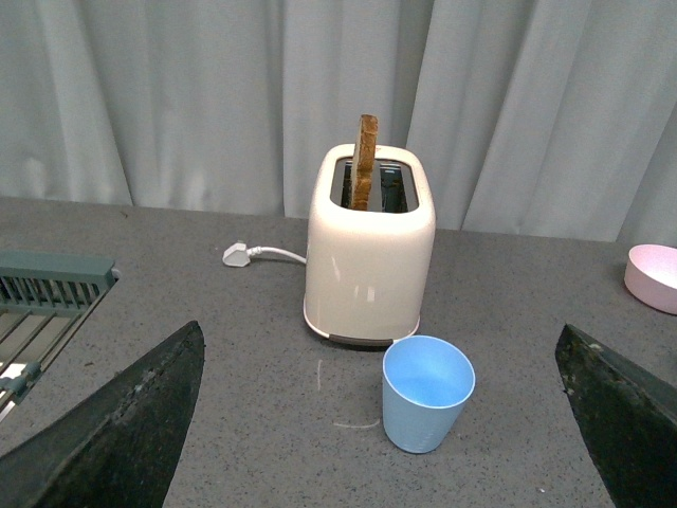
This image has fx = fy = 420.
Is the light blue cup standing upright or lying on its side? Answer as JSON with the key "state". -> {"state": "upright"}
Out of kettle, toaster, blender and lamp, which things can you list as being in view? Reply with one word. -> Toaster
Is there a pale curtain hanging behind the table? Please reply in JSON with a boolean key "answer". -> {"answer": true}
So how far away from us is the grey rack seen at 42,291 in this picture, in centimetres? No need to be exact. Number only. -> 60
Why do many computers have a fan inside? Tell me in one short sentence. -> The fan moves air to keep the parts from overheating.
